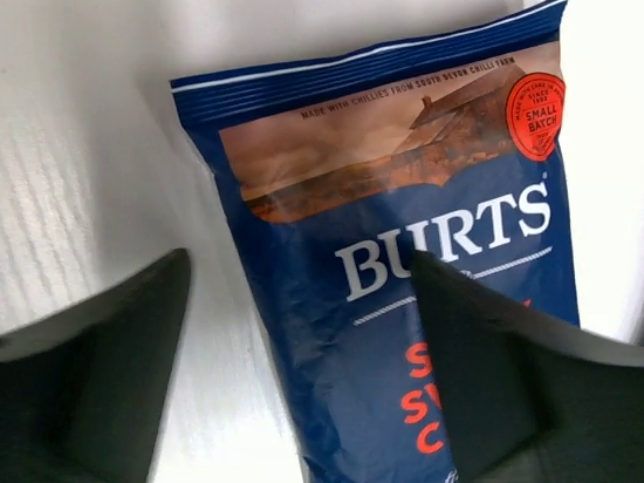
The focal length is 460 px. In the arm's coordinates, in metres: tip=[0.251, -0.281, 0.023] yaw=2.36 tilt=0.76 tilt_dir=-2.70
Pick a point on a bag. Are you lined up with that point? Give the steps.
Bag: pixel (363, 157)
Going straight down, the gripper lands at: (303, 265)
Error right in the picture ≈ 0.016 m
Error up in the picture ≈ 0.035 m
Picture right, in the arm's axes = (cos(yaw), sin(yaw)) = (cos(2.36), sin(2.36)) = (-0.710, 0.704)
Picture up, in the arm's axes = (-sin(yaw), cos(yaw)) = (-0.704, -0.710)
Move = error right × picture right + error up × picture up = 0.016 × (-0.710, 0.704) + 0.035 × (-0.704, -0.710) = (-0.036, -0.014) m
Target = tip + move = (0.251, -0.281) + (-0.036, -0.014) = (0.215, -0.295) m
Length of the move = √((-0.036)² + (-0.014)²) = 0.039 m
Lined up (within 0.02 m)? 0.039 ≥ 0.02, so no
